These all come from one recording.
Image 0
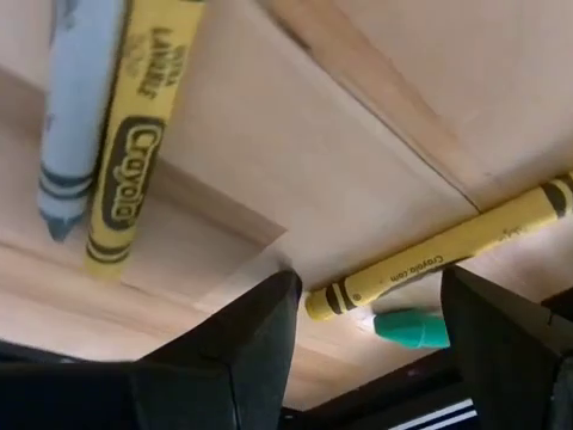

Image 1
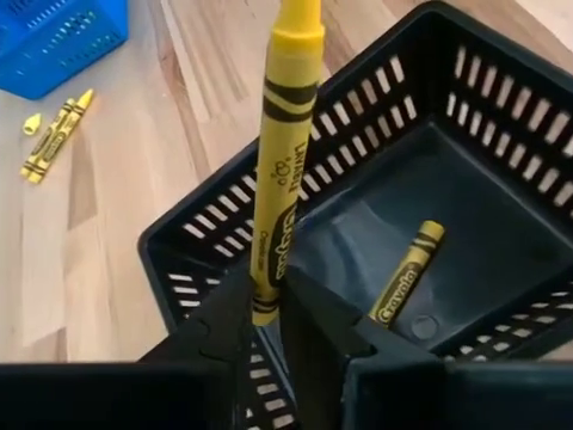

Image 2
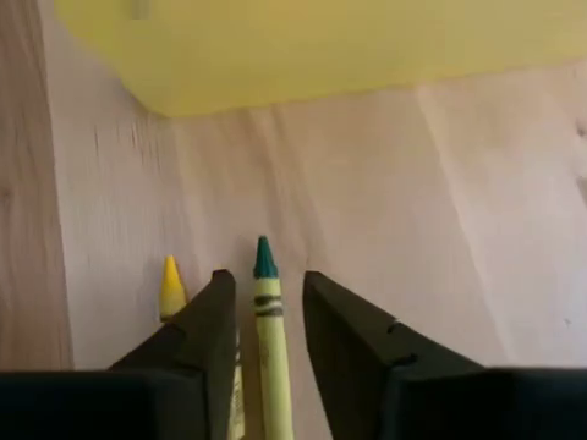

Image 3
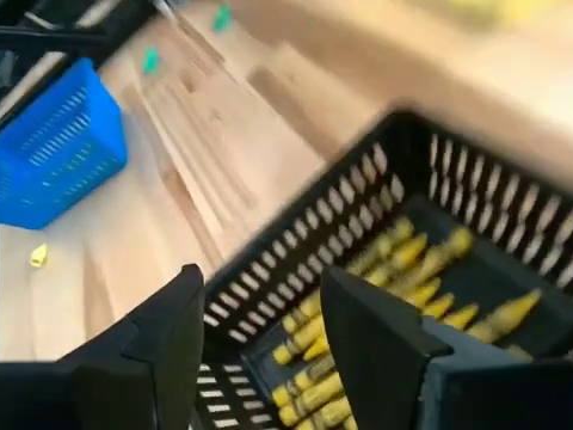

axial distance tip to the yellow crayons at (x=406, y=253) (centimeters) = 7
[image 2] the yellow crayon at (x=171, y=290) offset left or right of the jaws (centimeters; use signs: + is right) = -3
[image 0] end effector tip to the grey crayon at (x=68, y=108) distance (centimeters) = 8
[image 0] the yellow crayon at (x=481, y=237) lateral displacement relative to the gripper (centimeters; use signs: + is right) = 2
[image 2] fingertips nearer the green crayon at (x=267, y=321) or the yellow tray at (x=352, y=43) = green crayon
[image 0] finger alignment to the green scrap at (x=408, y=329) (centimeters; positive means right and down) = [1, 2]
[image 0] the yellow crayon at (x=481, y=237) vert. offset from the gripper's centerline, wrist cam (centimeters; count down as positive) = -2
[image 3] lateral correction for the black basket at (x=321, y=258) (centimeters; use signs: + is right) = 3
